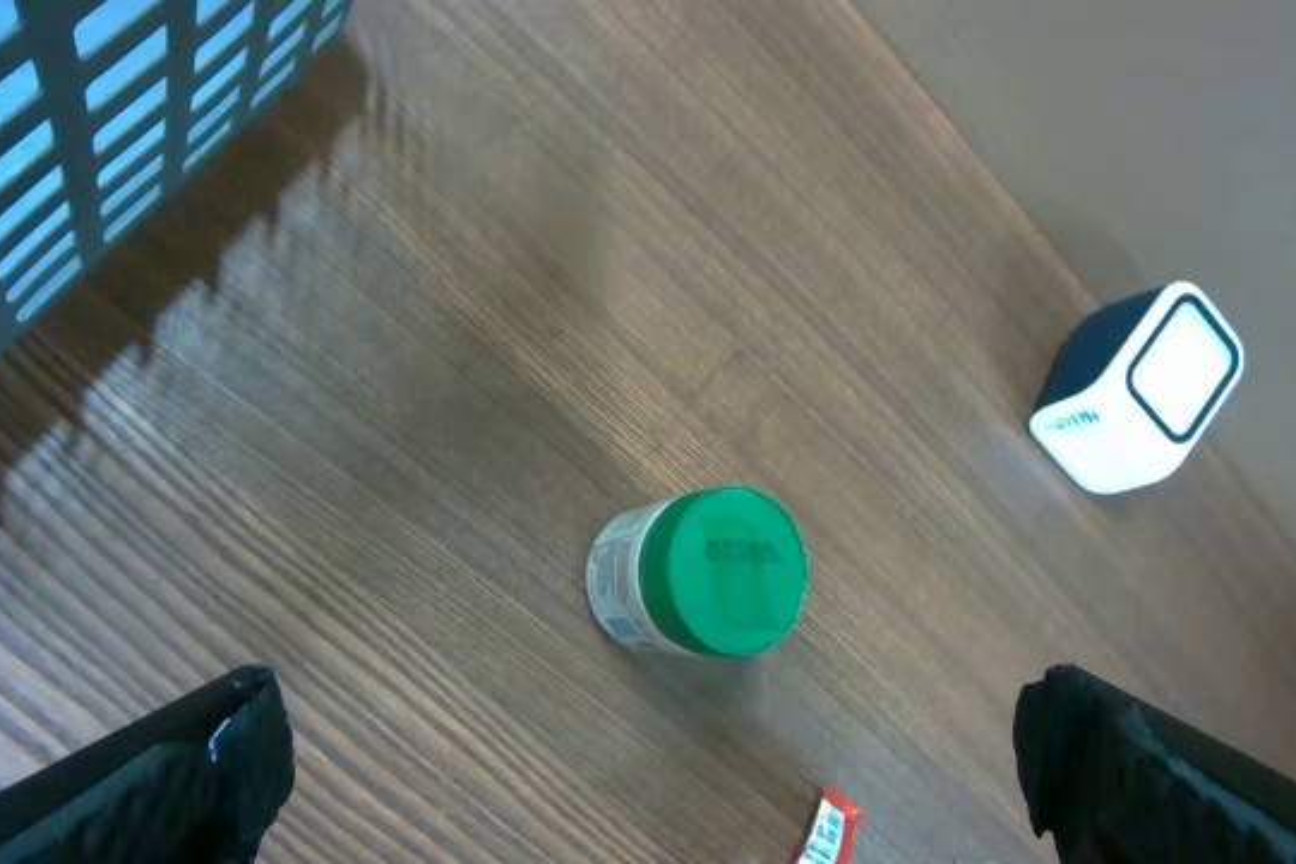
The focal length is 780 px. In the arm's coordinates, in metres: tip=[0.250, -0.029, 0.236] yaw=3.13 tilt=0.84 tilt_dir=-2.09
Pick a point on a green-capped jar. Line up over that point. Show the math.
Green-capped jar: pixel (699, 562)
Going straight down, the gripper lands at: (362, 655)
Error right in the picture ≈ 0.107 m
Error up in the picture ≈ 0.036 m
Picture right, in the arm's axes = (cos(yaw), sin(yaw)) = (cos(3.13), sin(3.13)) = (-1.000, 0.012)
Picture up, in the arm's axes = (-sin(yaw), cos(yaw)) = (-0.012, -1.000)
Move = error right × picture right + error up × picture up = 0.107 × (-1.000, 0.012) + 0.036 × (-0.012, -1.000) = (-0.107, -0.035) m
Goal = tip + move = (0.250, -0.029) + (-0.107, -0.035) = (0.143, -0.064) m
Distance to move = √((-0.107)² + (-0.035)²) = 0.113 m
Lined up to begin with (within 0.02 m)? 0.113 ≥ 0.02, so no
